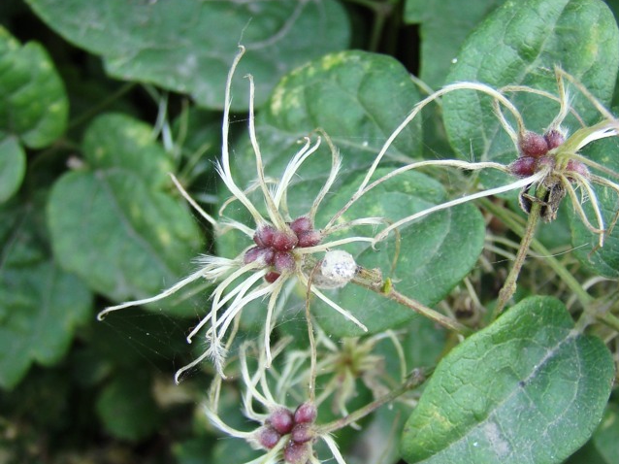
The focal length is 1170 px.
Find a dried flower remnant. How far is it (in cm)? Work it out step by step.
Position in the image: (267, 246)
Edges: (217, 371), (305, 138)
Apparent size = sqrt((305 - 217)^2 + (371 - 138)^2) = 249 px
Actual size: about 3.2 cm
Depth = focal length * actual size / apparent size = 1170 * 3.2 / 249 = 15.0 cm
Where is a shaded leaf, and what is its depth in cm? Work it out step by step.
Position in the image: (189, 17)
Edges: (26, 0), (346, 32)
Apparent size = sqrt((346 - 26)^2 + (32 - 0)^2) = 322 px
Actual size: about 5.9 cm
Depth = focal length * actual size / apparent size = 1170 * 5.9 / 322 = 21.4 cm
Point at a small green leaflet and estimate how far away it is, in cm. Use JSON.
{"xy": [509, 401], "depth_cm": 15.4}
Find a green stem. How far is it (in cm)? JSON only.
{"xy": [599, 308], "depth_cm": 16.2}
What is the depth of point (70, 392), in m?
0.266
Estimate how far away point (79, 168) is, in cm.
22.1
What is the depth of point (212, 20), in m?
0.217
